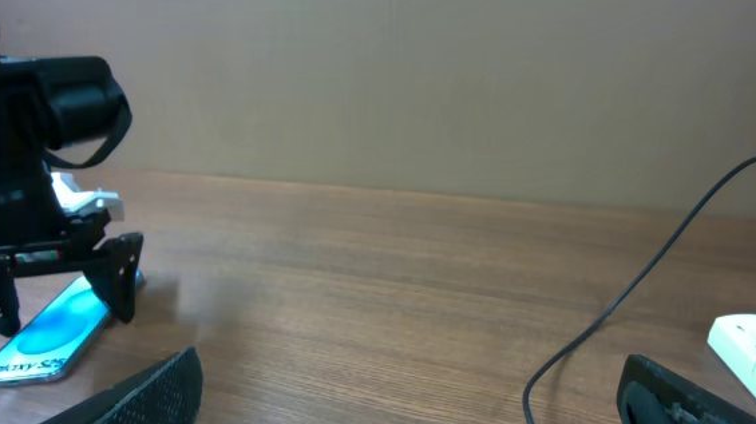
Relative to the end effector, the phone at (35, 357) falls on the left.
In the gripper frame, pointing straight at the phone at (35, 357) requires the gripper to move down.
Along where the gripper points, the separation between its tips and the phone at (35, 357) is 8 in.
